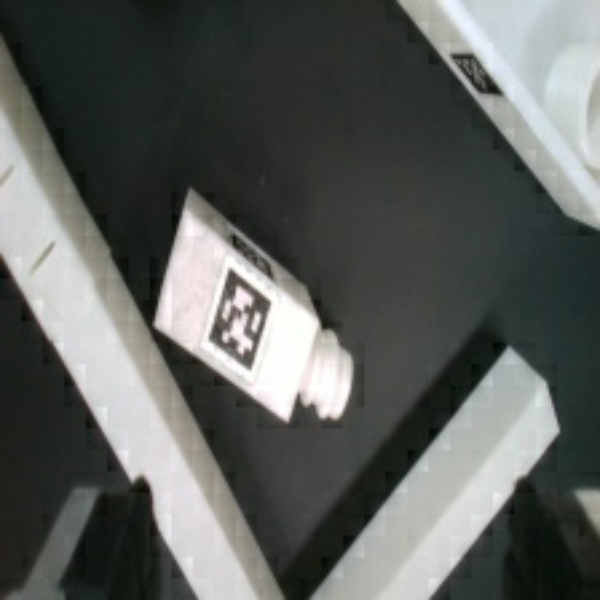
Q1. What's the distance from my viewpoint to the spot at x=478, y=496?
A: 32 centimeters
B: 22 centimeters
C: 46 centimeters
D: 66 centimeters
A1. B: 22 centimeters

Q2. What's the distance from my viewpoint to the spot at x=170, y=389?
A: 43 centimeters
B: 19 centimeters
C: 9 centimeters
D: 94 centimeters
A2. B: 19 centimeters

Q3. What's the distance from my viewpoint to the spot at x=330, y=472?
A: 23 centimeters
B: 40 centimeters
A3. A: 23 centimeters

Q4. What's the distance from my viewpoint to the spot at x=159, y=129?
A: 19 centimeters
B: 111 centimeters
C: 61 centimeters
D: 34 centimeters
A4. A: 19 centimeters

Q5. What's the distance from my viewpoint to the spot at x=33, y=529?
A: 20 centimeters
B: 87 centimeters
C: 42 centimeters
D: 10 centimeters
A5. A: 20 centimeters

